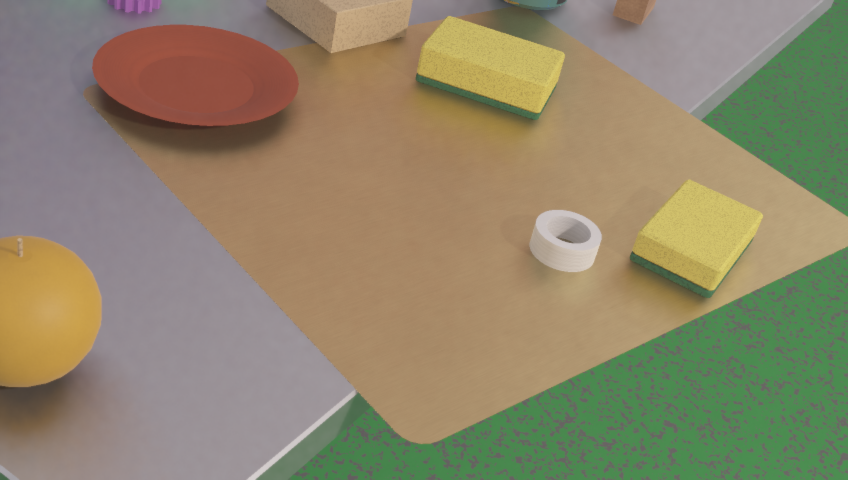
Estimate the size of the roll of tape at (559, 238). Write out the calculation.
Real size ≈ 4.6 cm
Endpoints: (533, 230), (596, 251)
Size in the image = √((596 − 533)² + (251 − 230)²) = 66 px
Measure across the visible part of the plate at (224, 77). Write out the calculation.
Real size ≈ 15.7 cm
Endpoints: (92, 64), (298, 85)
Size in the image = √((298 − 92)² + (85 − 64)²) = 207 px
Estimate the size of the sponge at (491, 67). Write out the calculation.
Real size ≈ 11.5 cm
Endpoints: (423, 45), (554, 88)
Size in the image = √((554 − 423)² + (88 − 45)²) = 138 px
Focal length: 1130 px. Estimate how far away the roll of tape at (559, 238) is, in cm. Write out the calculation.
Distance = focal length × real size ÷ size in the image = 1130 × 4.6 ÷ 66 = 78.8 cm
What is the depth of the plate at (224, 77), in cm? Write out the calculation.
Distance = focal length × real size ÷ size in the image = 1130 × 15.7 ÷ 207 = 85.7 cm
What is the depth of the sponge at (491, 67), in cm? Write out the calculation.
Distance = focal length × real size ÷ size in the image = 1130 × 11.5 ÷ 138 = 94.2 cm
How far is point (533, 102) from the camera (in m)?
0.94
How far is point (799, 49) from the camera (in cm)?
362.5
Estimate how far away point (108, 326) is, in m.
0.66
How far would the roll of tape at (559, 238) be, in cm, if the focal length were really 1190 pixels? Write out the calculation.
Distance = focal length × real size ÷ size in the image = 1190 × 4.6 ÷ 66 = 82.9 cm
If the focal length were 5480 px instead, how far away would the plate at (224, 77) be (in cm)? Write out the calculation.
Distance = focal length × real size ÷ size in the image = 5480 × 15.7 ÷ 207 = 415.6 cm
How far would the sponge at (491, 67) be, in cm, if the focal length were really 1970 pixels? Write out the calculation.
Distance = focal length × real size ÷ size in the image = 1970 × 11.5 ÷ 138 = 164.2 cm
